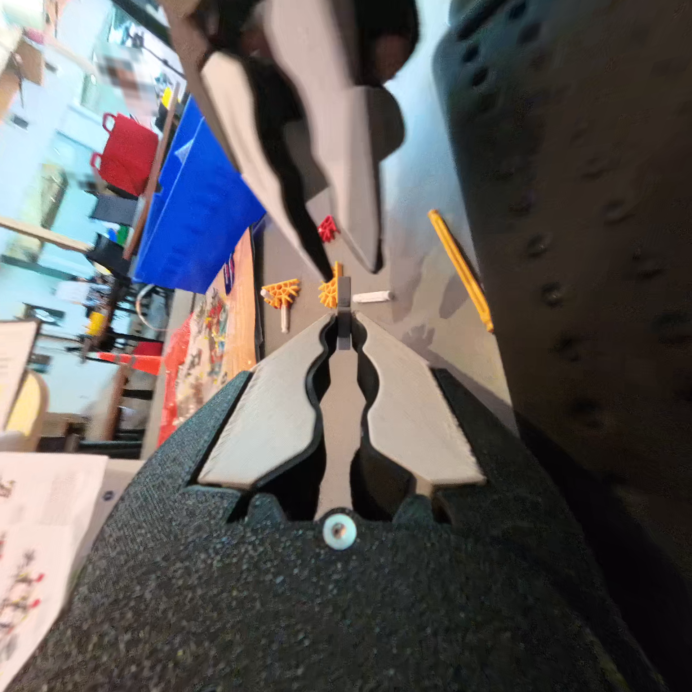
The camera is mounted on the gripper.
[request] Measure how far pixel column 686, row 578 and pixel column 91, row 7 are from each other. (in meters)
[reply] Close to 8.534 meters.
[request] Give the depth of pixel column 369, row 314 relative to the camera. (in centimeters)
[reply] Maybe 20.3 centimeters.
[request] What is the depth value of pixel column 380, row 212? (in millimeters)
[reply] 119 millimeters.
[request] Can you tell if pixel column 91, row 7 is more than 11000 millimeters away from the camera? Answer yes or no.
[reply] No
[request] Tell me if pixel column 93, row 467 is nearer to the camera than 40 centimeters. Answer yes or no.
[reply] Yes
